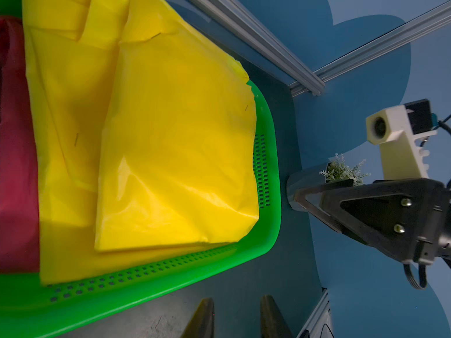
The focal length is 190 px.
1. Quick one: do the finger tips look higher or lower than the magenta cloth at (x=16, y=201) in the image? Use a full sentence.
In the image, the finger tips appear lower than the magenta cloth at (x=16, y=201).
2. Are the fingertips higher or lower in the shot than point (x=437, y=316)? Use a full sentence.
The fingertips are higher in the shot.
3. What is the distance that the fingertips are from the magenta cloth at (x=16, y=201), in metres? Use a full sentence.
The magenta cloth at (x=16, y=201) is located 0.193 meters from the end effector's fingertips.
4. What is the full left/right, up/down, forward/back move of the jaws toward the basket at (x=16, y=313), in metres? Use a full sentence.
Relative to the jaws and in their own frame, the basket at (x=16, y=313) is 0.145 meters left, 0.041 meters down and 0.014 meters forward.
